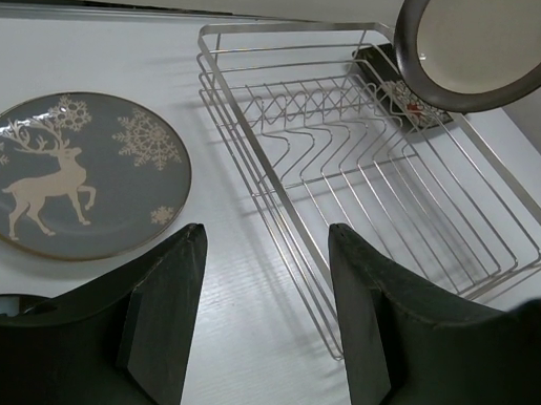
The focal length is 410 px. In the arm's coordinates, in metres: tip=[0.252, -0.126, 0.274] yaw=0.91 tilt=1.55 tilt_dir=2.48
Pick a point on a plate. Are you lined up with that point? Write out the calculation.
Plate: pixel (76, 174)
Going straight down, the gripper lands at: (179, 385)
Error right in the picture ≈ -0.137 m
Error up in the picture ≈ 0.191 m
Picture right, in the arm's axes = (cos(yaw), sin(yaw)) = (cos(0.91), sin(0.91)) = (0.614, 0.790)
Picture up, in the arm's axes = (-sin(yaw), cos(yaw)) = (-0.790, 0.614)
Move = error right × picture right + error up × picture up = -0.137 × (0.614, 0.790) + 0.191 × (-0.790, 0.614) = (-0.235, 0.009) m
Target = tip + move = (0.252, -0.126) + (-0.235, 0.009) = (0.017, -0.117) m
Length of the move = √((-0.235)² + 0.009²) = 0.235 m
Lined up (within 0.02 m)? 0.235 ≥ 0.02, so no
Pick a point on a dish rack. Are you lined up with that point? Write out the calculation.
Dish rack: pixel (326, 153)
Going straight down, the gripper lands at: (179, 385)
Error right in the picture ≈ 0.155 m
Error up in the picture ≈ 0.307 m
Picture right, in the arm's axes = (cos(yaw), sin(yaw)) = (cos(0.91), sin(0.91)) = (0.614, 0.790)
Picture up, in the arm's axes = (-sin(yaw), cos(yaw)) = (-0.790, 0.614)
Move = error right × picture right + error up × picture up = 0.155 × (0.614, 0.790) + 0.307 × (-0.790, 0.614) = (-0.147, 0.311) m
Target = tip + move = (0.252, -0.126) + (-0.147, 0.311) = (0.105, 0.185) m
Length of the move = √((-0.147)² + 0.311²) = 0.344 m
Lined up (within 0.02 m)? 0.344 ≥ 0.02, so no
